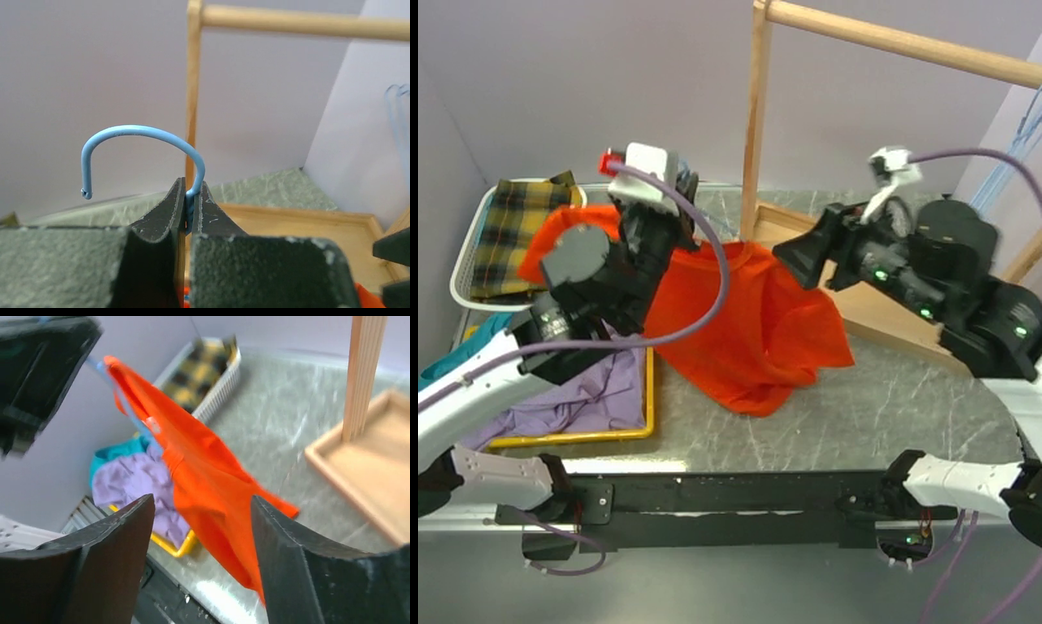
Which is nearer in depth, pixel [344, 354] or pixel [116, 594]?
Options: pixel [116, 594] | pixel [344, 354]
pixel [116, 594]

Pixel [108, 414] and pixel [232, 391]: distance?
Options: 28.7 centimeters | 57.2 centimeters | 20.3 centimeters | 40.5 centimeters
40.5 centimeters

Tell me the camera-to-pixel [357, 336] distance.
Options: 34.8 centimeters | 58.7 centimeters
34.8 centimeters

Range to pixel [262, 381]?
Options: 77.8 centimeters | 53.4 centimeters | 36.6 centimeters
77.8 centimeters

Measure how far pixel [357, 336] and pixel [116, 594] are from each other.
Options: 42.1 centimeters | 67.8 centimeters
42.1 centimeters

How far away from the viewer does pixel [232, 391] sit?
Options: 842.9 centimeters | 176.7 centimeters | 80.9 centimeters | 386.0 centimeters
80.9 centimeters

